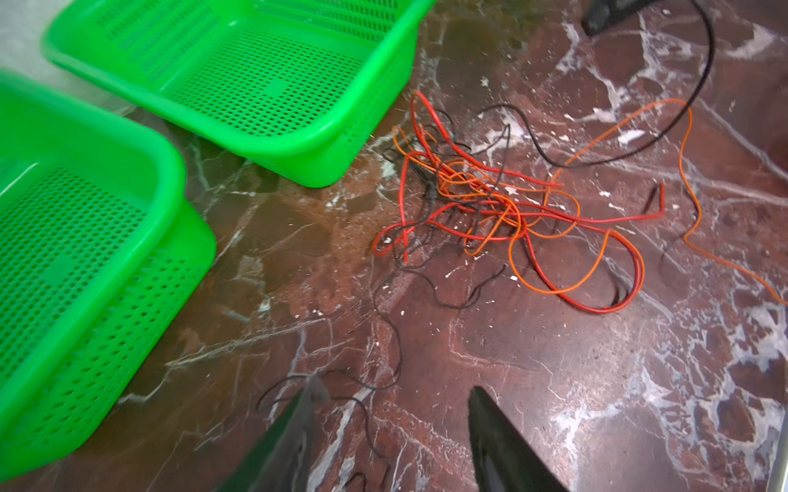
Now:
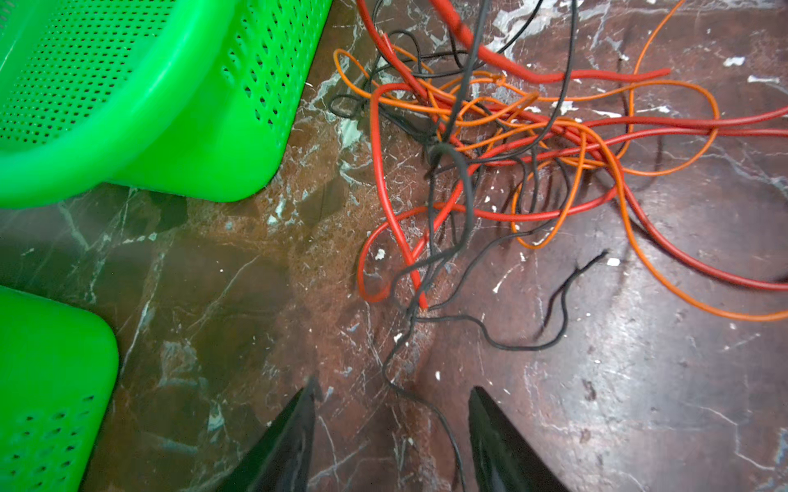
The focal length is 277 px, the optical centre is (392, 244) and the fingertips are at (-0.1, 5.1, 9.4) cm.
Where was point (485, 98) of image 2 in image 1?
[467, 173]
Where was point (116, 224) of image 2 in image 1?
[230, 180]
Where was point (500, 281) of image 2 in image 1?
[450, 272]
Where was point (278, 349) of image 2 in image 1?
[313, 277]
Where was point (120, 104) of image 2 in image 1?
[300, 134]
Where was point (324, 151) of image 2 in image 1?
[370, 175]
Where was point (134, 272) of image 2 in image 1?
[234, 211]
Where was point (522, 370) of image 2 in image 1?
[449, 321]
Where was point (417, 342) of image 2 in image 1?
[395, 292]
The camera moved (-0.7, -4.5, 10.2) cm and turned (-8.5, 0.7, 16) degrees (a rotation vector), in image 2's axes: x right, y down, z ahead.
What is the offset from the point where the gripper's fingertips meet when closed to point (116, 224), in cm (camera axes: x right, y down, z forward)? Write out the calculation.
Same point in image 1: (230, 180)
Lens distortion: small
Without the rotation = (230, 180) rotated by (8.5, -0.7, -16) degrees = (202, 186)
Disparity in x = 202 - 116 = 86 px
Pixels from centre = 202 - 392 = -190 px
Depth = (focal length · move right - pixels from centre · move ahead) / disparity = (277 · (-0.7) - (-190) · 10.2) / 86 = (-193.9 - (-1938)) / 86 = 1744.1 / 86 = 20.3 cm
Right of the camera = (x - centre x) · depth / focal length = (116 - 392) · 20.3 / 277 = -20.2 cm
Down from the camera = (y - centre y) · depth / focal length = (224 - 244) · 20.3 / 277 = -1.5 cm
From the fingertips = (right, down, depth) - fingertips = (-20.2, -1.5, 20.3) - (-0.1, 5.1, 9.4) = (-20.1, -6.6, 10.9) cm
Would the fingertips close on that exact spot? no
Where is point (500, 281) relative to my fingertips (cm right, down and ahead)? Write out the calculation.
Same point in image 1: (450, 272)
Lens distortion: small
Without the rotation = (450, 272) rotated by (8.5, -0.7, -16) degrees = (446, 215)
Disparity in y = 215 - 281 = -66 px
Pixels from centre = 215 - 244 = -29 px
Depth = (focal length · move down - pixels from centre · move ahead) / disparity = (277 · (-4.5) - (-29) · 10.2) / (-66) = (-1246.5 - (-295.8)) / (-66) = -950.7 / (-66) = 14.4 cm
Right of the camera = (x - centre x) · depth / focal length = (500 - 392) · 14.4 / 277 = 5.6 cm
Down from the camera = (y - centre y) · depth / focal length = (281 - 244) · 14.4 / 277 = 1.9 cm
From the fingertips = (right, down, depth) - fingertips = (5.6, 1.9, 14.4) - (-0.1, 5.1, 9.4) = (5.7, -3.2, 5.0) cm
Would the fingertips close on that exact spot? no
